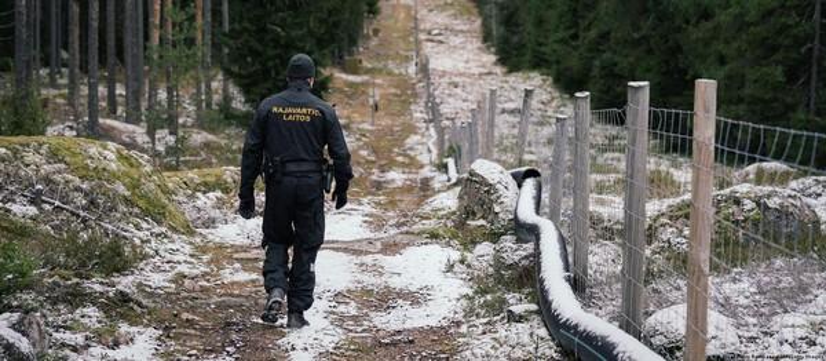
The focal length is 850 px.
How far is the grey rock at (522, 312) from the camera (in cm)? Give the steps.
Opposite edges: (506, 315), (540, 310)
Real span: about 25.7 cm
Span in pixels = sqrt((540 - 506)^2 + (315 - 310)^2) = 34 px
Distance from the camera = focal length * real span / span in pixels = 850 * 25.7 / 34 = 642.5 cm
